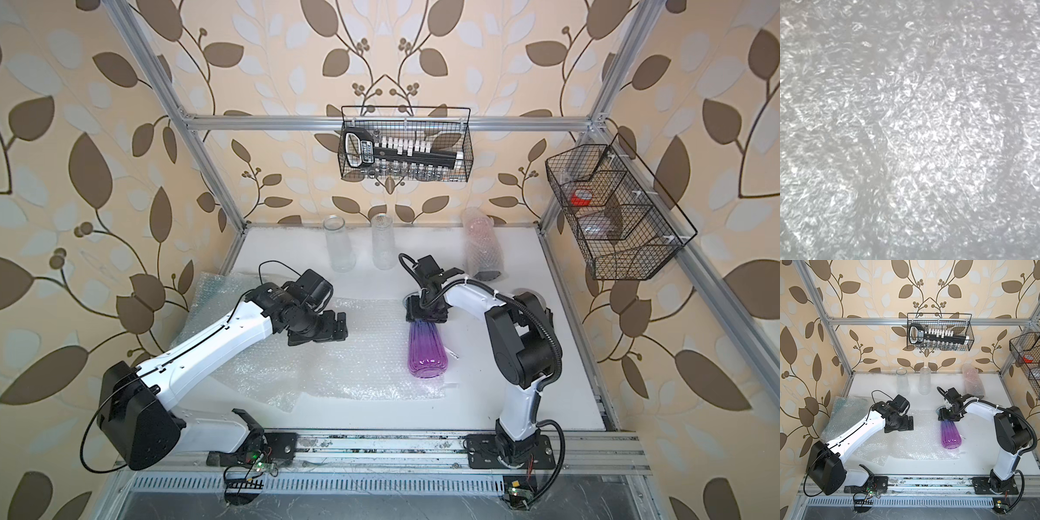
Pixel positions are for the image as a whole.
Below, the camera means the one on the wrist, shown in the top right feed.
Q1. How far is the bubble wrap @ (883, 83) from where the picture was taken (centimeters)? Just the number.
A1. 20.8

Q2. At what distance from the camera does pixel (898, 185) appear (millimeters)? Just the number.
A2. 238

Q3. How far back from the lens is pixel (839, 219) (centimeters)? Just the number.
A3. 23.7

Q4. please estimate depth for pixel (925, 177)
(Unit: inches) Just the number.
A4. 9.5

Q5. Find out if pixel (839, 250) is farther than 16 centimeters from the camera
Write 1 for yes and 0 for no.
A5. 1

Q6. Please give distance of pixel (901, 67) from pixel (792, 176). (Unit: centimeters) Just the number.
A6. 9.0

